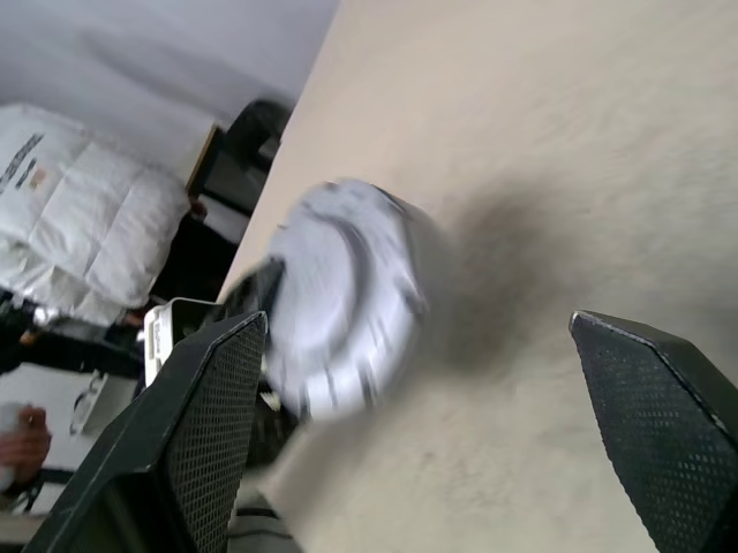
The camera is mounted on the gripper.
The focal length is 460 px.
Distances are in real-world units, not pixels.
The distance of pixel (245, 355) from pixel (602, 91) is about nine inches.
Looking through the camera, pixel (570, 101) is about nine inches away.
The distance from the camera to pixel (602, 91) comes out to nine inches.
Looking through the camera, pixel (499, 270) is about nine inches away.
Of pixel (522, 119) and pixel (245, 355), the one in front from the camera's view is pixel (245, 355).
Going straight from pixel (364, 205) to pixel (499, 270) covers four inches.
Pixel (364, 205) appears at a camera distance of seven inches.
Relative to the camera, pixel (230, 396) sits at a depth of three inches.
